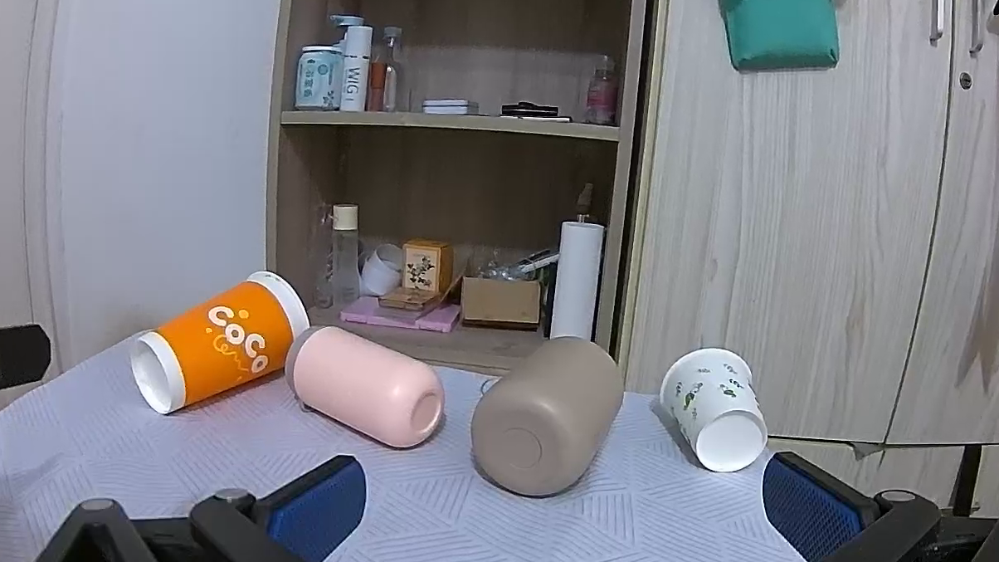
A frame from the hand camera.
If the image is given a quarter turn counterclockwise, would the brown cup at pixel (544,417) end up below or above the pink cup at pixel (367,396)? above
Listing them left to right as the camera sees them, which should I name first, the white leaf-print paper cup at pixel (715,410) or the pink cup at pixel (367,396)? the pink cup
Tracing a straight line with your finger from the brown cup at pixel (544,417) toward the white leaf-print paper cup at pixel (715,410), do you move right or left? right
